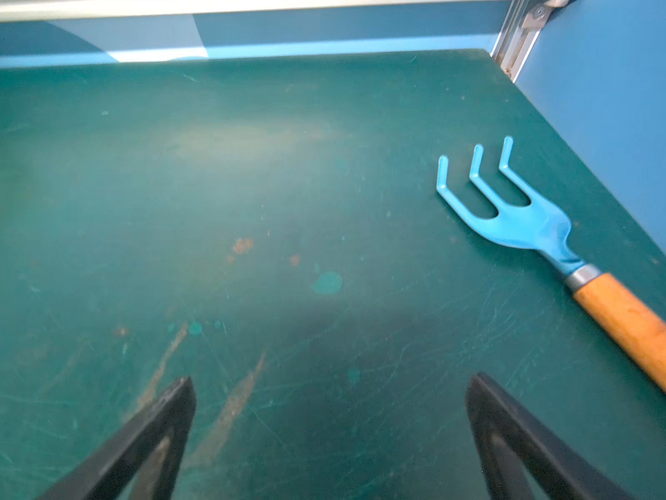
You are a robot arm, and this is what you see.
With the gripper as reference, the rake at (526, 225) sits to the right.
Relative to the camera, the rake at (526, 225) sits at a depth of 201 mm.
